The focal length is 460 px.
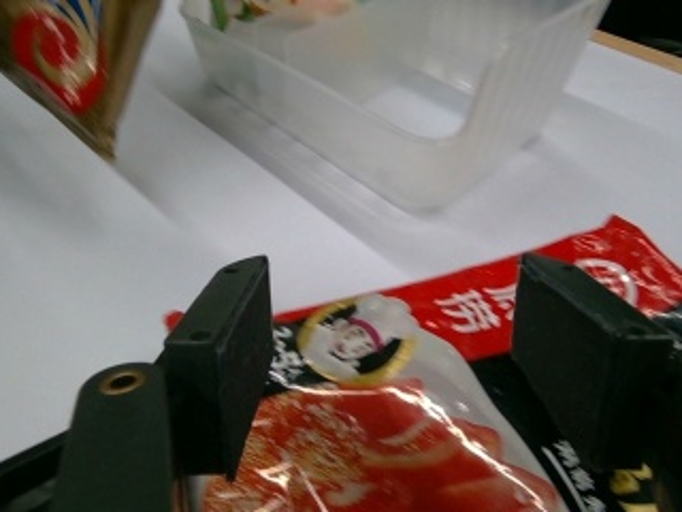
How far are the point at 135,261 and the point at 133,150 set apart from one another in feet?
0.306

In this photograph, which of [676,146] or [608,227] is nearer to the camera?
[608,227]

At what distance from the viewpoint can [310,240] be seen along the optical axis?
0.237 m

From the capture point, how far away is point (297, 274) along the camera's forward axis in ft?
0.733

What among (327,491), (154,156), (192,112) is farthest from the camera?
(192,112)

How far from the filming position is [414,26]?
310mm

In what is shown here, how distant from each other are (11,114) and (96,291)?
0.597 ft

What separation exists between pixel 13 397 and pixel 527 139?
0.290 meters

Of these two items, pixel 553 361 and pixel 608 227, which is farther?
pixel 608 227

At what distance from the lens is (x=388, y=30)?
29.5 cm

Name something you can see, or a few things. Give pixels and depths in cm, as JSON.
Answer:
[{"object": "packet", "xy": [414, 425], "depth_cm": 13.3}]

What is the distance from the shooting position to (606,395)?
7.0cm

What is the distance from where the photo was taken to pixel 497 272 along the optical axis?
0.180 metres

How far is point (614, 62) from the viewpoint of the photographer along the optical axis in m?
0.353

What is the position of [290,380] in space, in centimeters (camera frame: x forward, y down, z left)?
(14.2, 3.8, 1.5)

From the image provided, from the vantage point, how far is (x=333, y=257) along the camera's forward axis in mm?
230

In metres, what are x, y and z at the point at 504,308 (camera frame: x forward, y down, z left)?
(0.165, 0.019, -0.059)

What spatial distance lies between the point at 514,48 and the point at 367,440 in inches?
6.26
